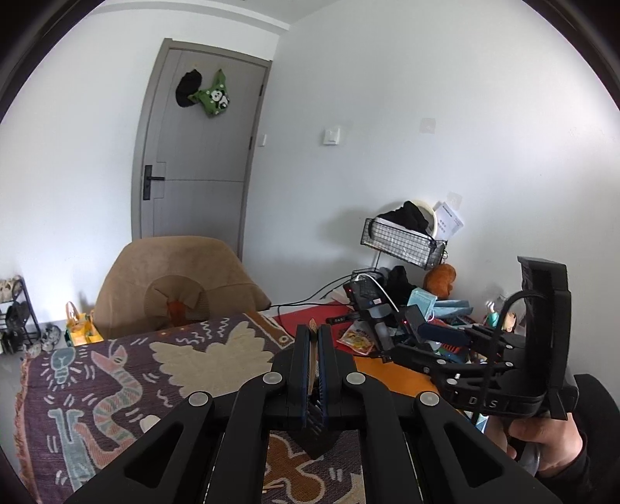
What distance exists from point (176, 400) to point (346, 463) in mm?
312

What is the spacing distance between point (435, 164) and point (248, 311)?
78.4 centimetres

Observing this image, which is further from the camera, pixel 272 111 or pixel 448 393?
pixel 272 111

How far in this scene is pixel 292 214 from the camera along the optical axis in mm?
1341

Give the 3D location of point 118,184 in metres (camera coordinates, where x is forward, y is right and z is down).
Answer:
(1.079, -1.237, -0.547)

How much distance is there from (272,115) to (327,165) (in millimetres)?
722

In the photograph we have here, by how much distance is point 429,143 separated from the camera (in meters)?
0.691

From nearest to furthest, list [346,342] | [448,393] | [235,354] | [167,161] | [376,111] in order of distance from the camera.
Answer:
[448,393] → [235,354] → [346,342] → [376,111] → [167,161]

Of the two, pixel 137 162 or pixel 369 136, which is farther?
pixel 137 162

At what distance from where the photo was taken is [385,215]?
2.433ft

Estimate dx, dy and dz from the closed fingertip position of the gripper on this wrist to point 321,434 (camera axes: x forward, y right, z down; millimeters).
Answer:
(133, 13, 185)

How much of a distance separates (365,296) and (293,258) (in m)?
0.810

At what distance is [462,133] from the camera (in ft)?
1.933

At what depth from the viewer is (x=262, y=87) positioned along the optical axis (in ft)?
4.610

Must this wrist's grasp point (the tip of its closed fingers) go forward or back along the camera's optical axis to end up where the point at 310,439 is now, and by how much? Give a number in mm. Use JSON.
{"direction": "forward", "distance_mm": 154}

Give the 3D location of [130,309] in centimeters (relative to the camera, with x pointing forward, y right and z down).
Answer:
(54.5, -53.2, 11.5)

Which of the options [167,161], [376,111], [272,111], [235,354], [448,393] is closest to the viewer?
[448,393]

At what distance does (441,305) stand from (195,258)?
76.4cm

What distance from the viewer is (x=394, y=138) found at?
2.609ft

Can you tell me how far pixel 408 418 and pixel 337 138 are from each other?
115.1 cm

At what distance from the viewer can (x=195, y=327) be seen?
54.4cm

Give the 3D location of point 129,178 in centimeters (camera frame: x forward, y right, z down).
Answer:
(112.1, -117.2, -58.5)

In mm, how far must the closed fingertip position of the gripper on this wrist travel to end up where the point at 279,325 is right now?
517

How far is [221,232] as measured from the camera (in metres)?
1.750

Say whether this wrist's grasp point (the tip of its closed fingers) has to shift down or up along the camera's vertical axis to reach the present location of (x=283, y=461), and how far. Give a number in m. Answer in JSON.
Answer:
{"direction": "down", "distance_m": 0.260}

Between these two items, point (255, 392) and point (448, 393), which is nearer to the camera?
point (255, 392)

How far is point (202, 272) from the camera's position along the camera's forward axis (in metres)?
0.681
